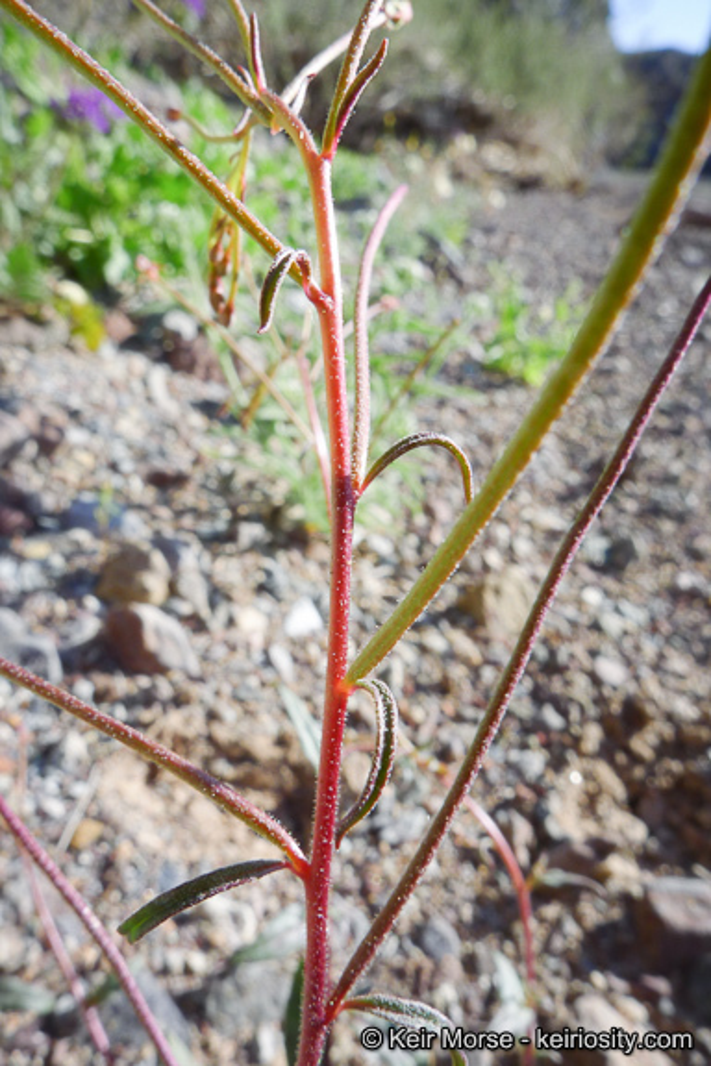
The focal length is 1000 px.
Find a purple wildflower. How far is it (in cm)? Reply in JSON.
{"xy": [89, 108], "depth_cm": 46.1}
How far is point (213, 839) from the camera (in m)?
0.229
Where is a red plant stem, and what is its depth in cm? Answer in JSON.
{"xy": [336, 630], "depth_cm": 11.0}
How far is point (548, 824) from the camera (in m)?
0.264
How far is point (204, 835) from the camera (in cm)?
22.9
